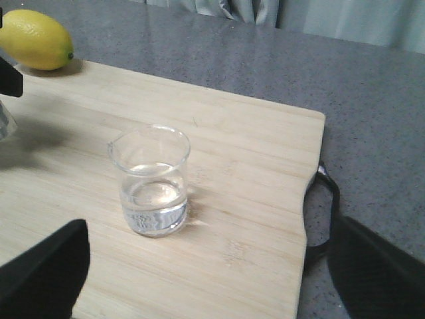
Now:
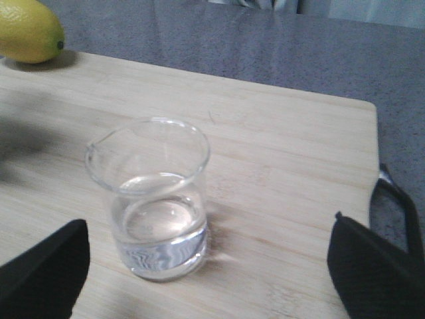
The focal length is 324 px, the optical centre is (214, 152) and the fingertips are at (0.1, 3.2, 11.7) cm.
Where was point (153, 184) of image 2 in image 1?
[151, 169]
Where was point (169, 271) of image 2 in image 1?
[160, 230]
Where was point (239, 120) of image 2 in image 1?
[217, 124]
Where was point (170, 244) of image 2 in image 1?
[162, 212]
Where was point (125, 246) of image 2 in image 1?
[131, 212]
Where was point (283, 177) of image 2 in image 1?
[246, 169]
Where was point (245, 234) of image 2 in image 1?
[214, 208]
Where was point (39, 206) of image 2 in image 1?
[62, 186]
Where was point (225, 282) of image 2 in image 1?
[198, 238]
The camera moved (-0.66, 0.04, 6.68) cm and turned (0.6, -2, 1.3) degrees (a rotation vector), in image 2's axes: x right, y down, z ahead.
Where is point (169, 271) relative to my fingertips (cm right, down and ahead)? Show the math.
Same point in image 1: (160, 230)
Lens distortion: small
Without the rotation = (160, 230) rotated by (-0.6, 2, -1.3) degrees = (173, 234)
Shift in y = 234 - 271 = -37 px
Pixels from centre = 234 - 152 = 82 px
Depth = (focal length * move down - pixels from centre * move ahead) / shift = (324 * 0.04 - 82 * 6.68) / (-37) = (12.96 - 547.76) / (-37) = -534.8 / (-37) = 14.5 cm
Right of the camera = (x - centre x) * depth / focal length = (169 - 214) * 14.5 / 324 = -2.0 cm
Down from the camera = (y - centre y) * depth / focal length = (271 - 152) * 14.5 / 324 = 5.3 cm
From the fingertips = (right, down, depth) - fingertips = (-2.0, 5.3, 14.5) - (0.1, 3.2, 11.7) = (-2.1, 2.1, 2.8) cm
Would the fingertips close on that exact spot? no
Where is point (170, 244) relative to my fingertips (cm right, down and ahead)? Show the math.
Same point in image 1: (162, 212)
Lens distortion: small
Without the rotation = (162, 212) rotated by (-0.6, 2, -1.3) degrees = (175, 216)
Shift in y = 216 - 244 = -28 px
Pixels from centre = 216 - 152 = 64 px
Depth = (focal length * move down - pixels from centre * move ahead) / shift = (324 * 0.04 - 64 * 6.68) / (-28) = (12.96 - 427.52) / (-28) = -414.56 / (-28) = 14.8 cm
Right of the camera = (x - centre x) * depth / focal length = (170 - 214) * 14.8 / 324 = -2.0 cm
Down from the camera = (y - centre y) * depth / focal length = (244 - 152) * 14.8 / 324 = 4.2 cm
From the fingertips = (right, down, depth) - fingertips = (-2.0, 4.2, 14.8) - (0.1, 3.2, 11.7) = (-2.1, 1.0, 3.1) cm
Would the fingertips close on that exact spot? no
